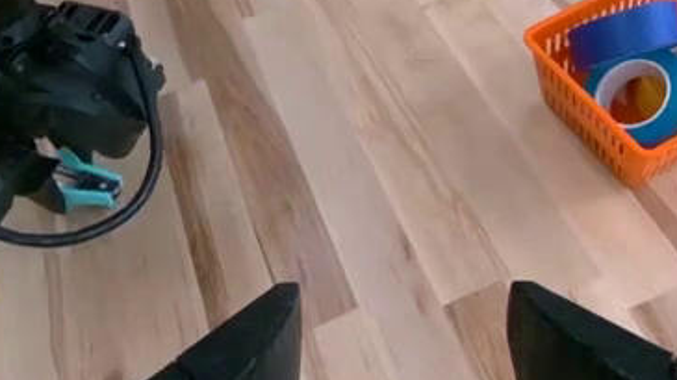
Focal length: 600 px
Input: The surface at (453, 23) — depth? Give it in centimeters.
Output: That's 45.8 cm.
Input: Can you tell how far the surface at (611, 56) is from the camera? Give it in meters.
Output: Its depth is about 0.336 m.
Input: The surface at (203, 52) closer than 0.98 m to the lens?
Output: Yes.
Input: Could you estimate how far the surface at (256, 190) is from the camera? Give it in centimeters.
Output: Looks like 41.0 cm.
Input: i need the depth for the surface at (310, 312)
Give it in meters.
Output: I'd say 0.356 m.
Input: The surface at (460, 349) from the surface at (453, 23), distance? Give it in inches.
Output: They're about 9.9 in apart.
